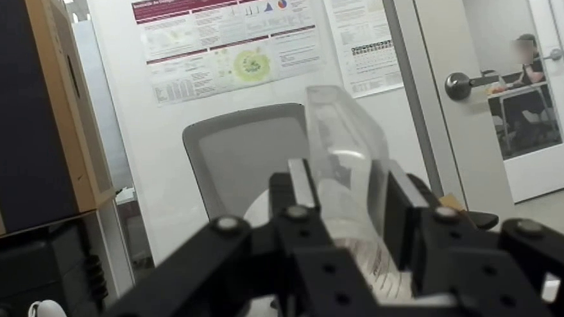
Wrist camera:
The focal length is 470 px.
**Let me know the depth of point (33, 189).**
Point (33, 189) has a depth from the camera of 90.4 cm.

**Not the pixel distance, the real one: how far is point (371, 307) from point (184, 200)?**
The straight-line distance between point (371, 307) and point (184, 200) is 213.5 cm.

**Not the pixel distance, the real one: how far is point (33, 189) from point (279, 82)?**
The vector from point (33, 189) to point (279, 82) has a length of 148.5 cm.

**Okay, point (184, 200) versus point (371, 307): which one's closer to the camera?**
Out of point (184, 200) and point (371, 307), closest to the camera is point (371, 307).

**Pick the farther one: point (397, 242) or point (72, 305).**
In this photo, of point (397, 242) and point (72, 305), the more distant one is point (72, 305).

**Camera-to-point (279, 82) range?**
From the lens, point (279, 82) is about 224.4 cm away.

